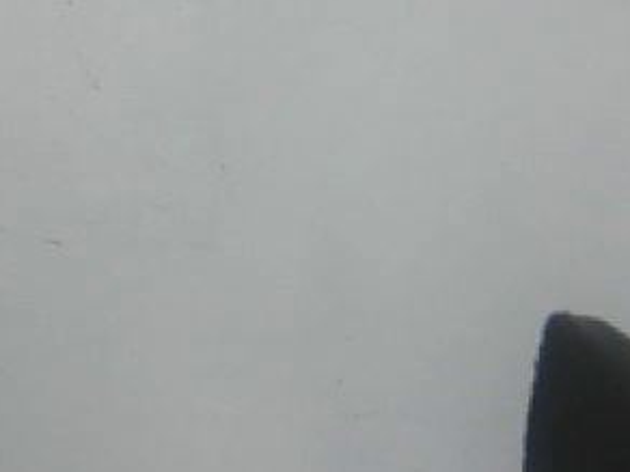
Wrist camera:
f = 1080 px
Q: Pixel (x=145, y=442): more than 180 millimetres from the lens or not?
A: yes
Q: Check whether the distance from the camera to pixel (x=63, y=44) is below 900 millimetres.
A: yes
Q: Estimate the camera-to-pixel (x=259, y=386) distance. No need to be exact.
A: Somewhere near 392 millimetres.
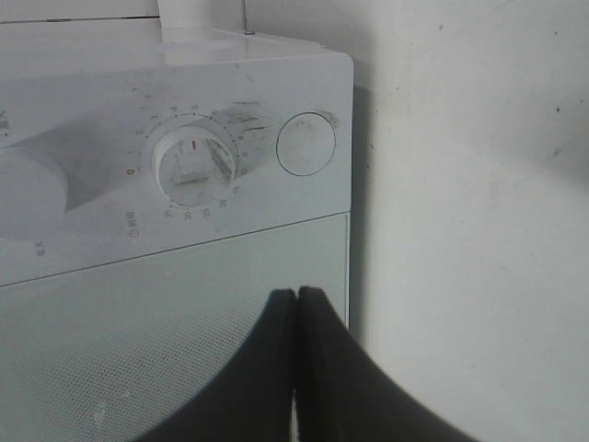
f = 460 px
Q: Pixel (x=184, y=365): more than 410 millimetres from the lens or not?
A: no
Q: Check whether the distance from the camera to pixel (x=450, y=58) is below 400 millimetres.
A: yes
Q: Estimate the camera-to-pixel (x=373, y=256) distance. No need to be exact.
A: Somewhere near 299 millimetres.
